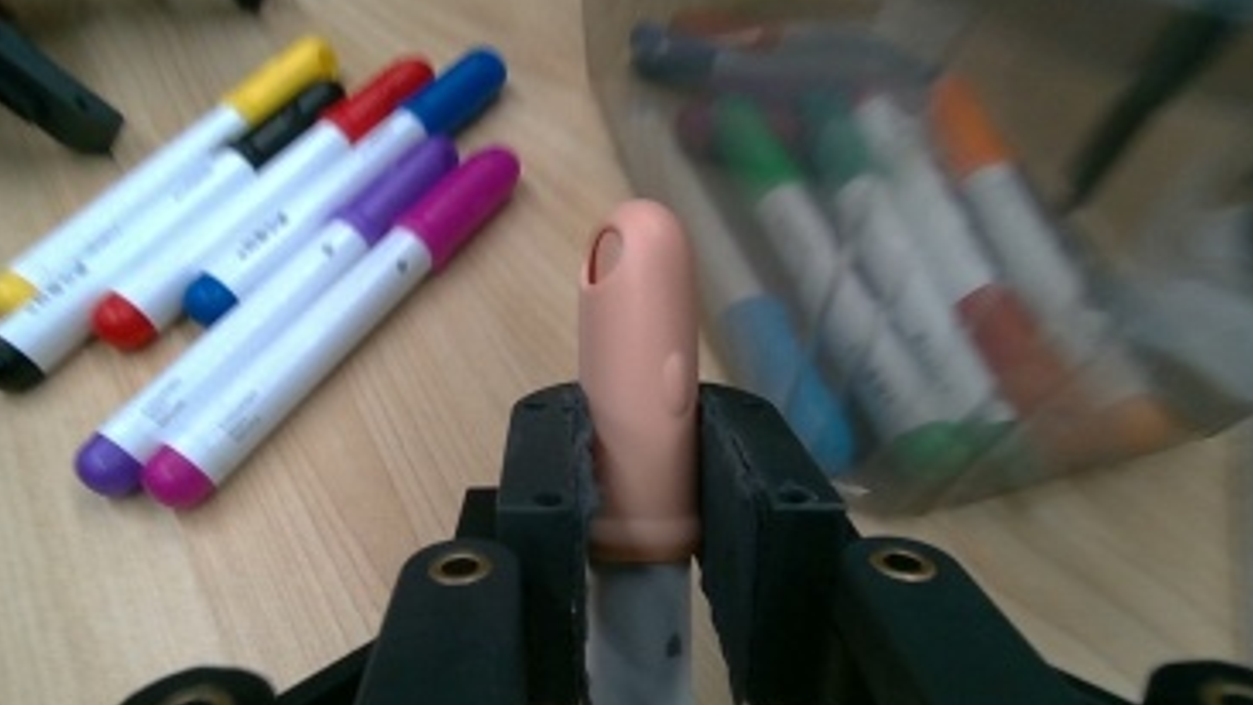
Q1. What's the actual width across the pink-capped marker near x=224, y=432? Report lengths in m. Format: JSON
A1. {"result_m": 0.014}

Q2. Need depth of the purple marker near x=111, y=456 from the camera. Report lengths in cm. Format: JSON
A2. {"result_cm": 16.4}

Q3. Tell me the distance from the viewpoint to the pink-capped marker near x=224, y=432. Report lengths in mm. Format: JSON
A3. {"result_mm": 167}

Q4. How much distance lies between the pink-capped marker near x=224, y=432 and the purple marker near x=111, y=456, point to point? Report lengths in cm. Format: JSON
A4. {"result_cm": 2.5}

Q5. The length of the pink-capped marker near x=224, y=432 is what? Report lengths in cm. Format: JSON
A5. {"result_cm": 13.2}

